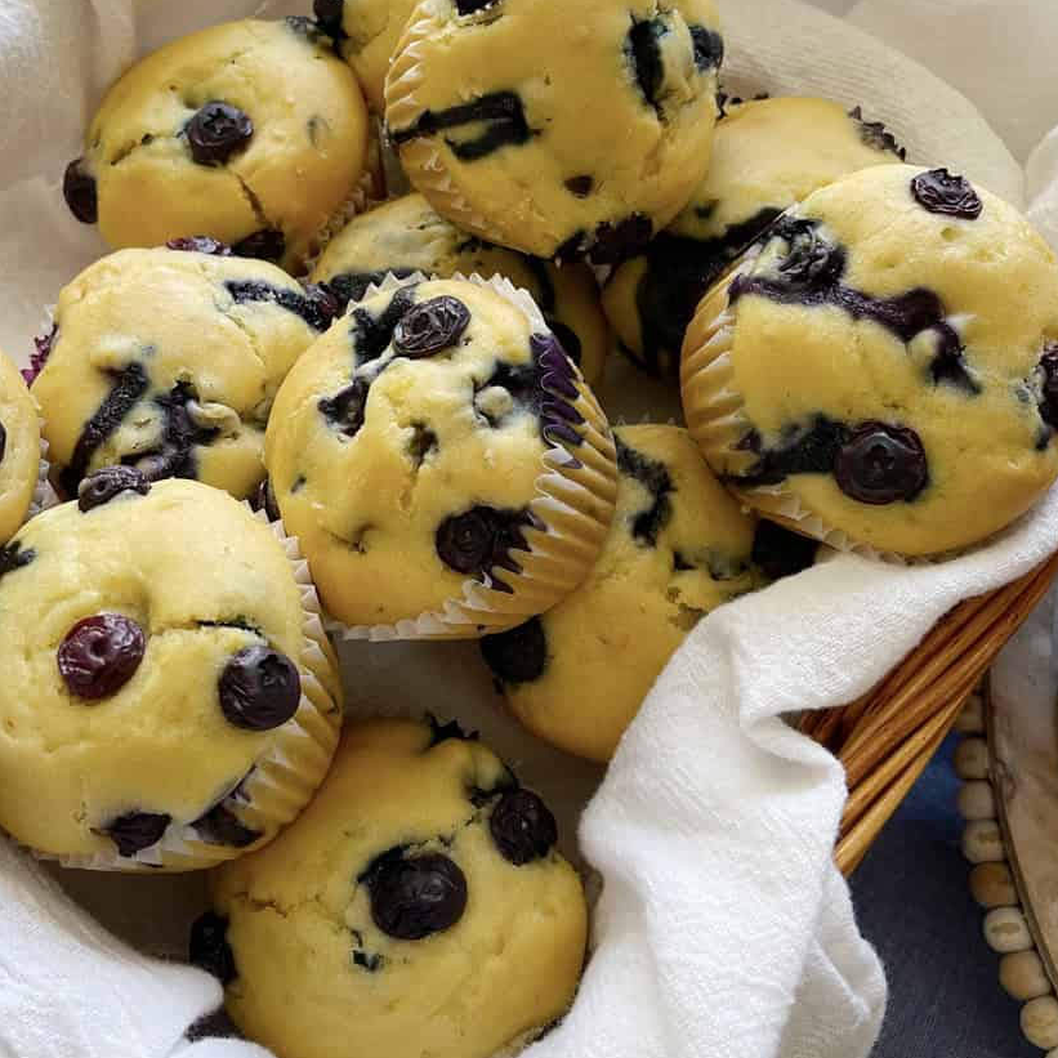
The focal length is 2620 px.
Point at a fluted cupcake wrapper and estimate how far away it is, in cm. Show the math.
Position in the image: (550, 509)
Endpoints: (489, 633), (575, 369)
Apparent span = sqrt((575 - 489)^2 + (633 - 369)^2) = 278 px
Actual span ≈ 5.1 cm
Distance = focal length * actual span / apparent span = 2620 * 5.1 / 278 = 48.1 cm
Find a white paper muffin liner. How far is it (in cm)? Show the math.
Position in the image: (271, 768)
Endpoints: (175, 871), (333, 650)
Apparent span = sqrt((333 - 175)^2 + (871 - 650)^2) = 272 px
Actual span ≈ 4.9 cm
Distance = focal length * actual span / apparent span = 2620 * 4.9 / 272 = 47.2 cm
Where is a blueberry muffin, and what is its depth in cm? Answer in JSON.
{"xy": [891, 366], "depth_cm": 47.0}
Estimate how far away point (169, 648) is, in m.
0.458
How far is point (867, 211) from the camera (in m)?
0.480
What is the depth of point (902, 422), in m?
0.468
